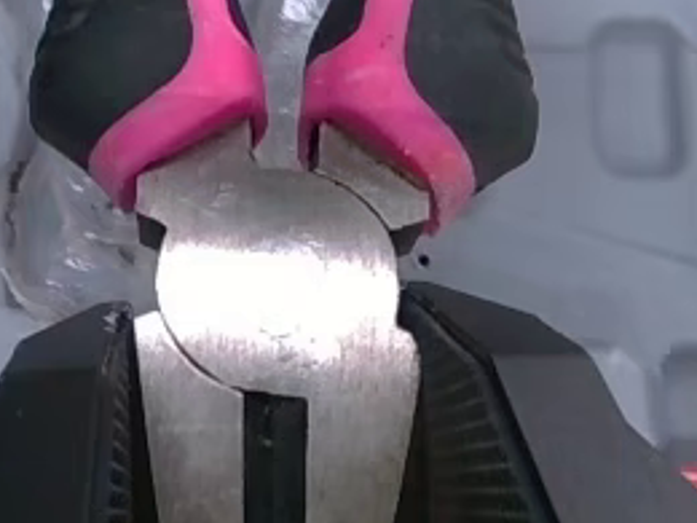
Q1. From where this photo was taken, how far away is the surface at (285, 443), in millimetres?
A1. 86 mm.

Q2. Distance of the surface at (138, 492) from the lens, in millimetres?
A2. 85 mm.

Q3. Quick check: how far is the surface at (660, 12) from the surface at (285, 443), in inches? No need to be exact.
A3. 4 in.

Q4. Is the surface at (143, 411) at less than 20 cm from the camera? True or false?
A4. True.

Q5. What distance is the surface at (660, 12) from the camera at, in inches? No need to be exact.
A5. 7 in.

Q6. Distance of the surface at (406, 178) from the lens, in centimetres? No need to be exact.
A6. 10 cm.

